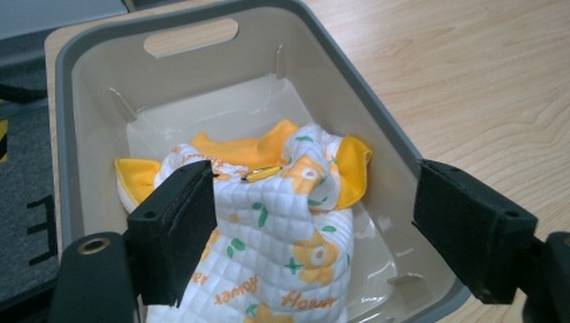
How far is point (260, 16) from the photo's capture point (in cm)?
26.2

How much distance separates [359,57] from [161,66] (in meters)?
0.220

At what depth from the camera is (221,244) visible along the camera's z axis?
0.596 ft

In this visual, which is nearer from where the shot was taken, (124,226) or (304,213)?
(304,213)

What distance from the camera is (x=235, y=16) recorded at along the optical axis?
254 millimetres

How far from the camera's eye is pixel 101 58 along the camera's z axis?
23.0cm

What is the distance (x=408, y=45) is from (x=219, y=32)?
0.229 m

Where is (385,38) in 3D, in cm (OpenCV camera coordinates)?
(12.6, -15.6, 36.7)

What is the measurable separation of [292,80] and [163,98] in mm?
133

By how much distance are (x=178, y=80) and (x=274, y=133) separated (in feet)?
0.413

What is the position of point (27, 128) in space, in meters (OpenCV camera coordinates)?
(-0.877, -0.113, 0.985)

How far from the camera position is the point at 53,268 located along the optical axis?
2.526ft

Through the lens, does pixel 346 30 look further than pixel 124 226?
Yes

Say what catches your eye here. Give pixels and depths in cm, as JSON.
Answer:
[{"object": "bin", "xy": [377, 128], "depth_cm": 19.7}, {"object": "cloth", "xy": [282, 236], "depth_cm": 14.2}]

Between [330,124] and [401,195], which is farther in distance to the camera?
[330,124]

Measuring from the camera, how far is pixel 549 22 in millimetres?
395

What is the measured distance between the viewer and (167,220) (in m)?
0.067

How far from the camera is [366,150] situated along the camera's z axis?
210mm
